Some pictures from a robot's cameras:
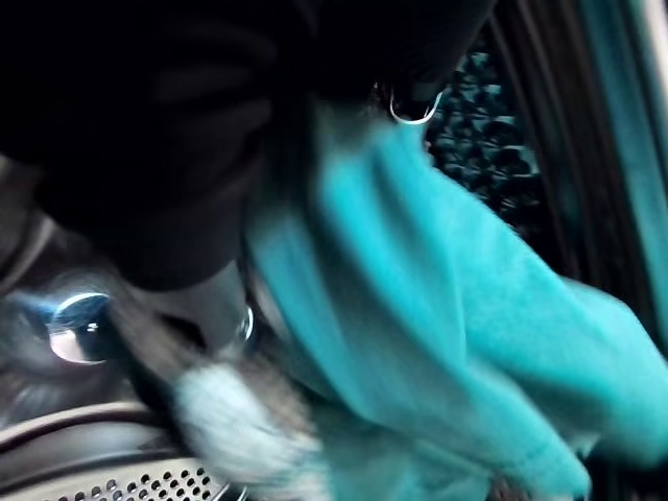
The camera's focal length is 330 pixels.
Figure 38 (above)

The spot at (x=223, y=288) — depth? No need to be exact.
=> The range from the camera to the spot at (x=223, y=288) is 9 centimeters.
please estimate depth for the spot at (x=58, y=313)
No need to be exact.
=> The z-distance from the camera to the spot at (x=58, y=313) is 14 centimeters.
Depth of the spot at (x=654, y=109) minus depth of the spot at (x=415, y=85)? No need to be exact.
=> In this image, the spot at (x=654, y=109) is behind the spot at (x=415, y=85) by roughly 6 centimeters.
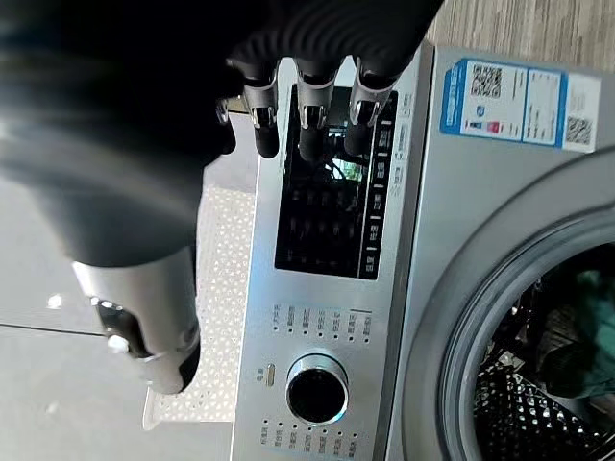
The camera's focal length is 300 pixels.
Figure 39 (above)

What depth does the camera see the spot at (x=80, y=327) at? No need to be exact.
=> From the look of it, the spot at (x=80, y=327) is 54 centimeters from the camera.
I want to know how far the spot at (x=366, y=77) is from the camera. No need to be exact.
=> The photo places the spot at (x=366, y=77) at a depth of 10 centimeters.
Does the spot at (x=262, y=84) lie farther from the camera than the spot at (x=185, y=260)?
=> yep
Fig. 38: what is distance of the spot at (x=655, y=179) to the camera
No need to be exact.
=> Relative to the camera, the spot at (x=655, y=179) sits at a depth of 14 centimeters.
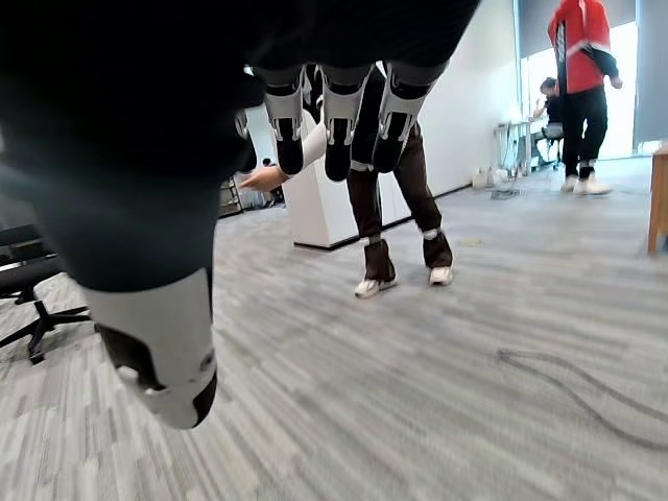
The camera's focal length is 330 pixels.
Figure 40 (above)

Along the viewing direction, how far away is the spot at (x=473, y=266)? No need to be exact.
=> The range from the camera to the spot at (x=473, y=266) is 151 centimeters.
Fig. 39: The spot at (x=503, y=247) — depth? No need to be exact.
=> Seen from the camera, the spot at (x=503, y=247) lies at a depth of 27 centimeters.
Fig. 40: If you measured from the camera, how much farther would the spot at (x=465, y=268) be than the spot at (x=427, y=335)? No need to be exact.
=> Along the optical axis, the spot at (x=465, y=268) is offset behind the spot at (x=427, y=335) by 43 centimeters.
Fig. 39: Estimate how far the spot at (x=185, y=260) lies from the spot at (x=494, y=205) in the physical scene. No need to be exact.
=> As the crow flies, the spot at (x=494, y=205) to the spot at (x=185, y=260) is 29 centimeters.
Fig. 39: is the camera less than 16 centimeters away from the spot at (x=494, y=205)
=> nope
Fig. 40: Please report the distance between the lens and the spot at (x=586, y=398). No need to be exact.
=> The photo places the spot at (x=586, y=398) at a depth of 76 centimeters.
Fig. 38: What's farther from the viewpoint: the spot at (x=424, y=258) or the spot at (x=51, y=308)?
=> For the spot at (x=424, y=258) versus the spot at (x=51, y=308), the deeper object is the spot at (x=51, y=308).
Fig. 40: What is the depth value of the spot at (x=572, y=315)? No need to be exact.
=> From where the picture was taken, the spot at (x=572, y=315) is about 103 centimeters away.
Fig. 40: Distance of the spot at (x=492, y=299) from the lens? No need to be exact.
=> Relative to the camera, the spot at (x=492, y=299) sits at a depth of 120 centimeters.
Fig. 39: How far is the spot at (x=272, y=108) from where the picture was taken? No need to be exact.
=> The photo places the spot at (x=272, y=108) at a depth of 16 centimeters.
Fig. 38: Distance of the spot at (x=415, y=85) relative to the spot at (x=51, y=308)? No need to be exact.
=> The 3D distance between the spot at (x=51, y=308) and the spot at (x=415, y=85) comes to 16 centimeters.
